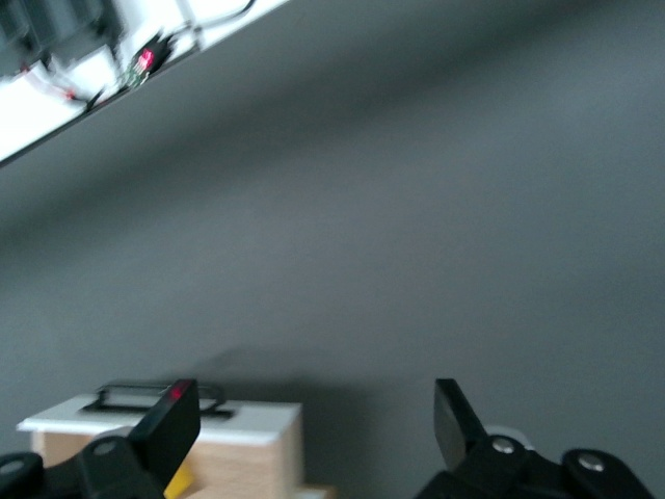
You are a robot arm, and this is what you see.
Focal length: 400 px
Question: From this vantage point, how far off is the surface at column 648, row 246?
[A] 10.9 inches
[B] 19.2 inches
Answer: [B] 19.2 inches

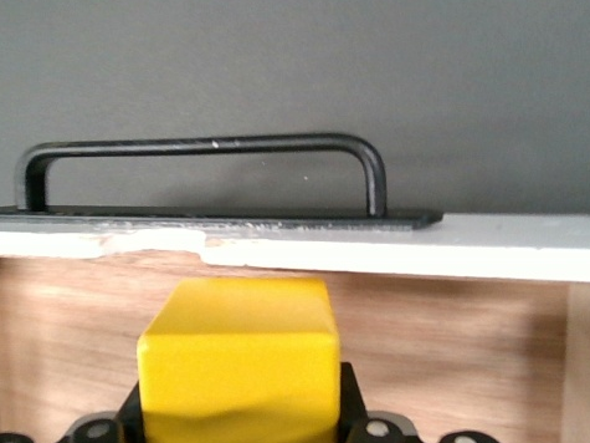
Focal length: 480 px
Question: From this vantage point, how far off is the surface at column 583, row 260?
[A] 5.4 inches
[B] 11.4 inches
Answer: [A] 5.4 inches

